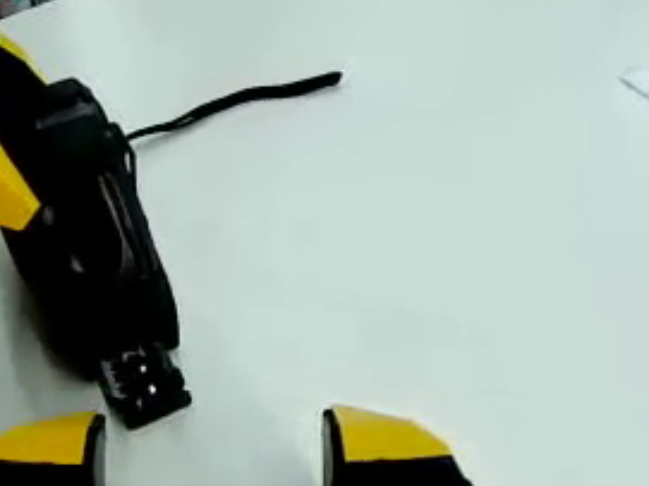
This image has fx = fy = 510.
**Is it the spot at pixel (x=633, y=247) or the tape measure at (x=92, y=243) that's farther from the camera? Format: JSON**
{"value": "spot at pixel (x=633, y=247)"}

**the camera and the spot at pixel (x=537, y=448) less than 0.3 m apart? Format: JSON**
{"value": true}

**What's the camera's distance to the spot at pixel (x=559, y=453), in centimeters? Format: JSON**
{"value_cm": 15.0}

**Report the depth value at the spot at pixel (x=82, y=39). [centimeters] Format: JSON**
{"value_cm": 36.1}

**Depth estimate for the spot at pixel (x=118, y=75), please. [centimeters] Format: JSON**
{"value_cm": 31.3}

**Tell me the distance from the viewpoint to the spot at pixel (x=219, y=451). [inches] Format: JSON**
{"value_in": 5.9}

